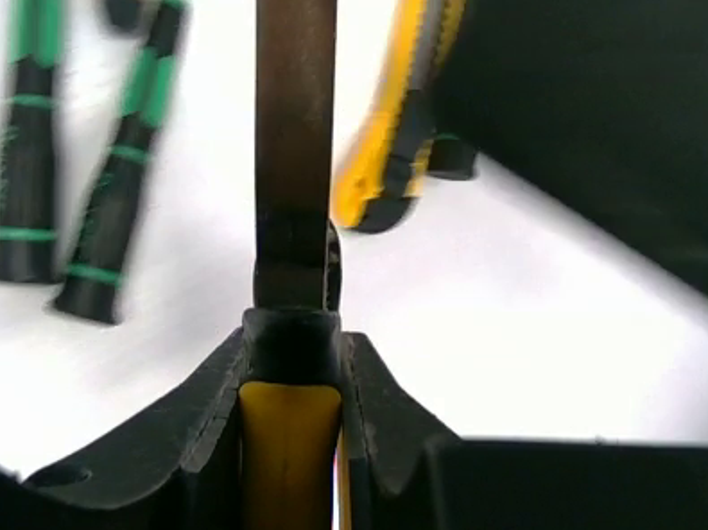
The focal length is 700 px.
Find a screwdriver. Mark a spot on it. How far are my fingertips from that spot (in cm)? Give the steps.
Where the fingertips would meet: at (296, 345), depth ≈ 14.9 cm
Screwdriver: at (25, 222), depth ≈ 17.8 cm
Ahead = object depth - fingertip depth = 17.8 - 14.9 = 2.9 cm
Right of the fingertips ≈ -7.0 cm
Down from the fingertips ≈ -2.8 cm
Distance = sqrt(ahead^2 + right^2 + down^2) = sqrt(2.9^2 + (-7.0)^2 + (-2.8)^2) = 8.1 cm
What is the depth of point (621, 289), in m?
0.336
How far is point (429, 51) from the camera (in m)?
0.252
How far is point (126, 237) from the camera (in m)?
0.195
